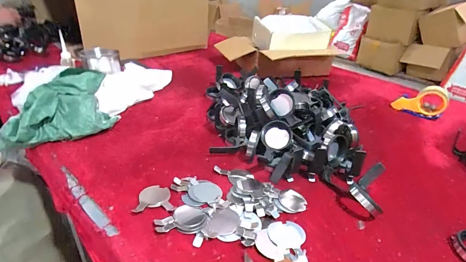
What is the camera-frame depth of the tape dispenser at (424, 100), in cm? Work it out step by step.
Opposite edges: (393, 100), (442, 112)
Real size parallel to the image plane ~ 17.2 cm
Size in the image = sqrt((442 - 393)**2 + (112 - 100)**2) = 50 px
Focal length ~ 280 px
Distance = focal length * real size / size in the image = 280 * 17.2 / 50 = 96.3 cm
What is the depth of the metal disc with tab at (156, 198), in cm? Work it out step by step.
Opposite edges: (131, 210), (174, 208)
Real size parallel to the image plane ~ 8.3 cm
Size in the image = sqrt((174 - 131)**2 + (210 - 208)**2) = 43 px
Distance = focal length * real size / size in the image = 280 * 8.3 / 43 = 54.0 cm
